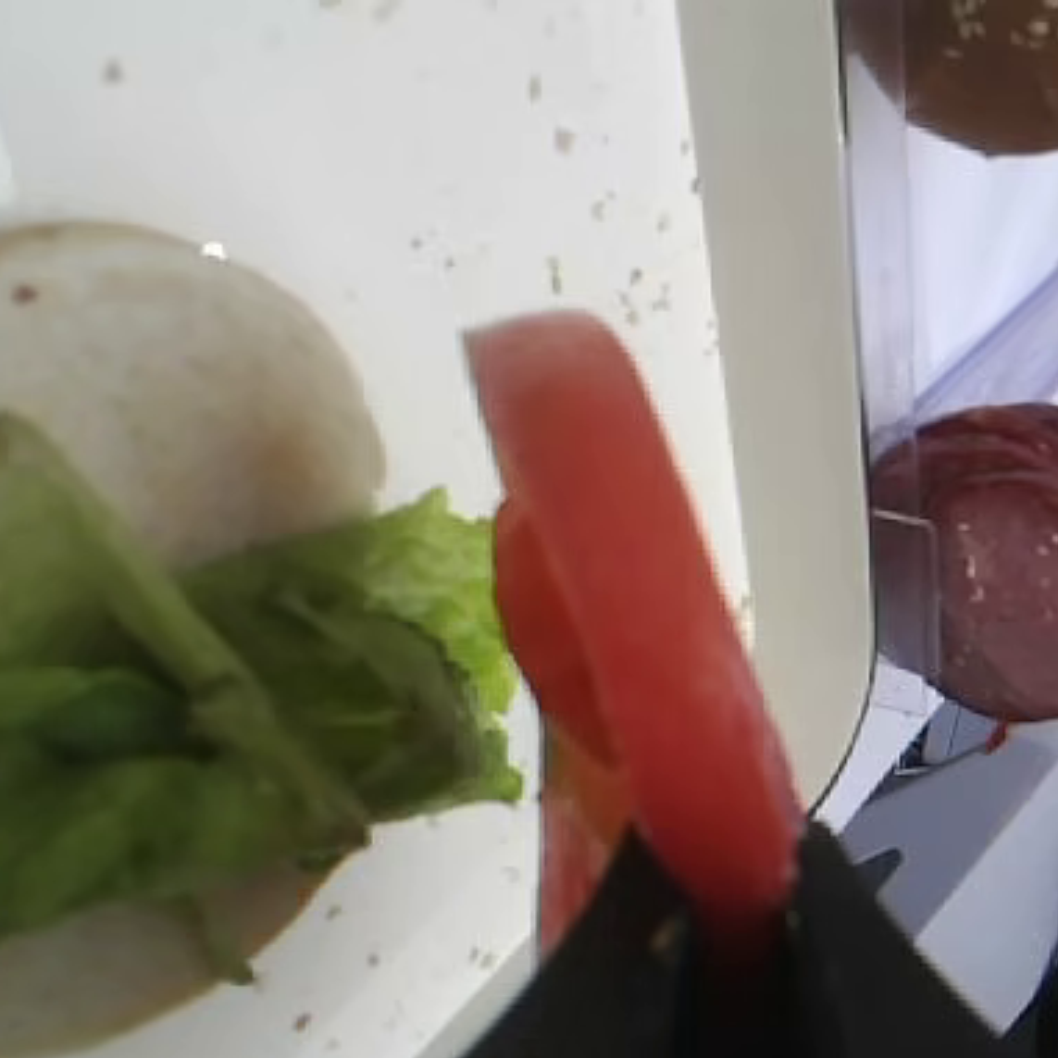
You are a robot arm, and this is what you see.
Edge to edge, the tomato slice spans 0.011 metres.
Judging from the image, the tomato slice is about 0.050 metres long.
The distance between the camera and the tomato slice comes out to 0.095 metres.
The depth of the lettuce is 0.132 metres.
